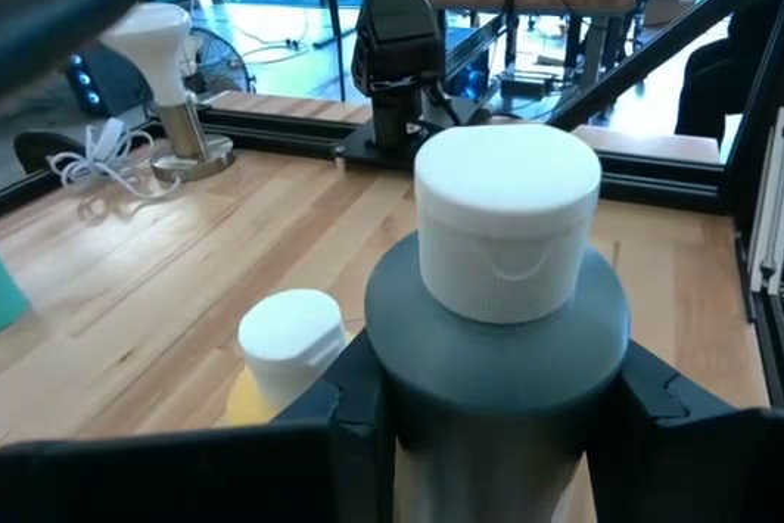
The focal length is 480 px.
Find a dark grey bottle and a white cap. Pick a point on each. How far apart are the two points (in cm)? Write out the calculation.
Dark grey bottle: pixel (500, 385), depth ≈ 7.1 cm
White cap: pixel (507, 186), depth ≈ 6.5 cm
Offset in the image plane ≈ 2.9 cm
Depth offset = 7.1 - 6.5 = 0.6 cm
Straight-line distance = sqrt(offset in the image plane^2 + depth offset^2) = sqrt(2.9^2 + 0.6^2) = 3.0 cm
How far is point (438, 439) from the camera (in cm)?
7.8
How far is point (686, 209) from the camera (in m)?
0.475
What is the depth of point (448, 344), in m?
0.075
